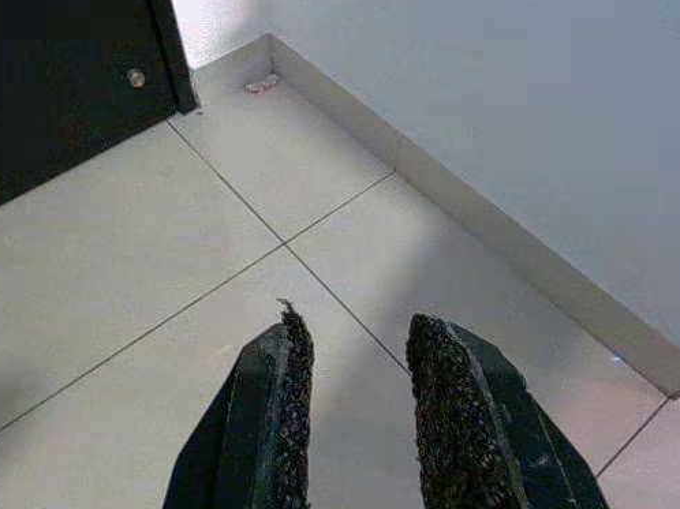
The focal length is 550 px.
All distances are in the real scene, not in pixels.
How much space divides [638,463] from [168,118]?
1.022m

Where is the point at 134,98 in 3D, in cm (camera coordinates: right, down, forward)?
(-39.2, -30.0, 103.5)

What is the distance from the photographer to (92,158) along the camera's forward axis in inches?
41.96

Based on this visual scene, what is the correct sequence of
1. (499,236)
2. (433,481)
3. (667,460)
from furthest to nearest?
(499,236) > (667,460) > (433,481)

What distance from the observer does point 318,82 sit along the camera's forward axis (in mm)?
1100

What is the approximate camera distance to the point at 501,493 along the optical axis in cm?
6.8

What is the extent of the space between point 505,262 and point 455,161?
19.3cm

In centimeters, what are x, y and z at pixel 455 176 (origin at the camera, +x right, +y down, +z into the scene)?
(19.5, -13.3, 94.1)

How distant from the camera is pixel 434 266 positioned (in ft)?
3.088

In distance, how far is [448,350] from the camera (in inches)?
3.65

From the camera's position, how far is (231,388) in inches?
3.40

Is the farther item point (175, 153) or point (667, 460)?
point (175, 153)

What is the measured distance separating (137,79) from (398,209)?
542mm

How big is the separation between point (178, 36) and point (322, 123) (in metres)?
0.322

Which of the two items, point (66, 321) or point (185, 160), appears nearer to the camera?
point (66, 321)

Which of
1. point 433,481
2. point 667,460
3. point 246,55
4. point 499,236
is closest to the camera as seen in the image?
point 433,481

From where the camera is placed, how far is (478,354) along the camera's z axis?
0.089m

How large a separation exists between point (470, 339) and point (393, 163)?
0.977 meters

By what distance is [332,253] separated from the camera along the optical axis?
0.952m

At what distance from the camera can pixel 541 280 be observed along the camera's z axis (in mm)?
911

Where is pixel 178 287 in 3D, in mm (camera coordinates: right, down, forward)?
(-271, 53, 910)

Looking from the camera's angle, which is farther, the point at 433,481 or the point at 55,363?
the point at 55,363
